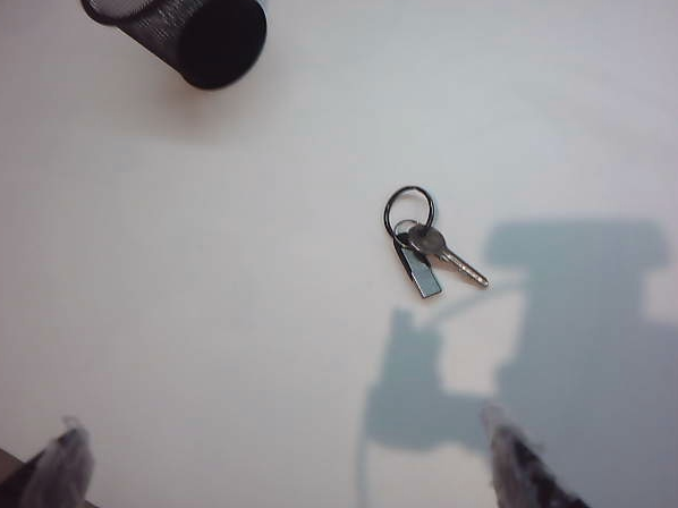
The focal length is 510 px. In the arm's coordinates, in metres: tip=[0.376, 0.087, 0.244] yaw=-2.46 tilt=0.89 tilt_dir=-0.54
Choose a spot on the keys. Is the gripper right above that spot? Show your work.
Keys: at (421, 242)
Where the gripper would land: (474, 399)
Offset right in the image ≈ -0.024 m
Offset up in the image ≈ 0.089 m
Image right, in the arm's axes = (cos(yaw), sin(yaw)) = (cos(-2.46), sin(-2.46)) = (-0.777, -0.630)
Image up, in the arm's axes = (-sin(yaw), cos(yaw)) = (0.630, -0.777)
Move = offset right * image right + offset up * image up = -0.024 * (-0.777, -0.630) + 0.089 * (0.630, -0.777) = (0.075, -0.054) m
Target = tip + move = (0.376, 0.087) + (0.075, -0.054) = (0.451, 0.033) m
Length of the move = sqrt(0.075^2 + (-0.054)^2) = 0.092 m
Lined up (within 0.02 m)? 0.092 >= 0.02, so no
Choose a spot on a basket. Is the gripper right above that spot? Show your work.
Basket: at (177, 15)
Where the gripper would land: (474, 399)
Offset right in the image ≈ -0.161 m
Offset up in the image ≈ 0.233 m
Image right, in the arm's axes = (cos(yaw), sin(yaw)) = (cos(-2.46), sin(-2.46)) = (-0.777, -0.630)
Image up, in the arm's axes = (-sin(yaw), cos(yaw)) = (0.630, -0.777)
Move = offset right * image right + offset up * image up = -0.161 * (-0.777, -0.630) + 0.233 * (0.630, -0.777) = (0.272, -0.080) m
Target = tip + move = (0.376, 0.087) + (0.272, -0.080) = (0.648, 0.007) m
Length of the move = sqrt(0.272^2 + (-0.080)^2) = 0.284 m
Lined up (within 0.02 m)? 0.284 >= 0.02, so no
